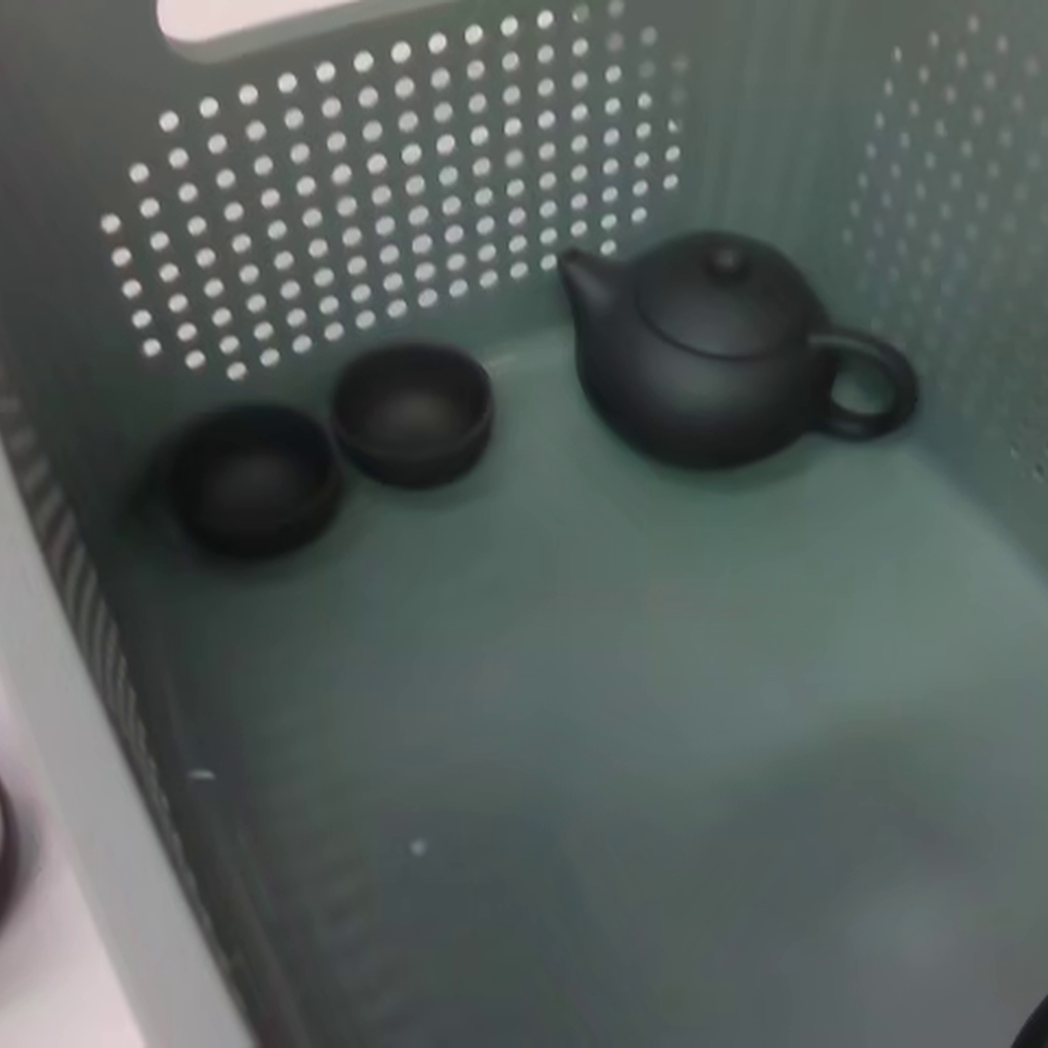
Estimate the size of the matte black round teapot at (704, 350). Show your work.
Physical size ~ 8.4 cm
Edge pixels: (579, 368), (852, 331)
Size in pixels = sqrt((852 - 579)**2 + (368 - 331)**2) = 275 px
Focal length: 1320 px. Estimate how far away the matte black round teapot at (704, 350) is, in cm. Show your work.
Distance = focal length * physical size / size in pixels = 1320 * 8.4 / 275 = 40.3 cm
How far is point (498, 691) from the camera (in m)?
0.368
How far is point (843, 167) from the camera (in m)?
0.402
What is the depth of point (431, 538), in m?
0.396
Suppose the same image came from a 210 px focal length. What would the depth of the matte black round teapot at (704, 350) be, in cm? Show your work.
Distance = focal length * physical size / size in pixels = 210 * 8.4 / 275 = 6.4 cm
